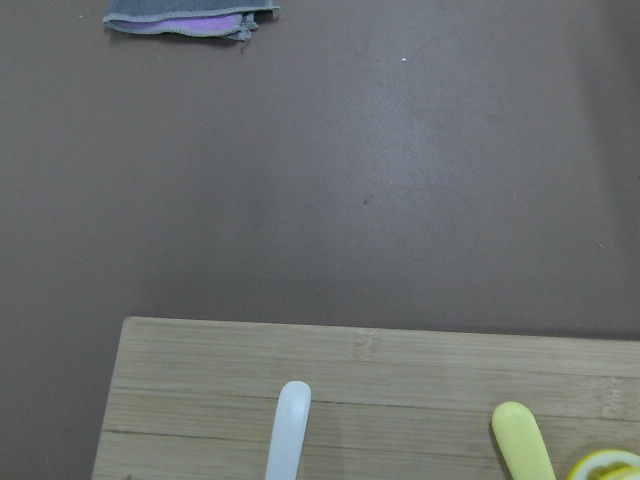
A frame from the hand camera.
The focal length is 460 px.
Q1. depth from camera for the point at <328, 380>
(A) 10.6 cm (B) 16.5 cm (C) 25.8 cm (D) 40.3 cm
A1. C

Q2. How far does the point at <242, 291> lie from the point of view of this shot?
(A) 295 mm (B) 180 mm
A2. A

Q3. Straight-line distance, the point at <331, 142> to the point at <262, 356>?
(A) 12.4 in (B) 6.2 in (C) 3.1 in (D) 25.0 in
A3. B

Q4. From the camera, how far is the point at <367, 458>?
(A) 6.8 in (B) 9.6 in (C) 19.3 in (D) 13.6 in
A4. B

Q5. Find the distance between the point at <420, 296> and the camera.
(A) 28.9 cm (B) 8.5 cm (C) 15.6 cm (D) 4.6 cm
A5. A

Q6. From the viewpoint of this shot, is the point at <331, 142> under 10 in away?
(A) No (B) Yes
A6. A

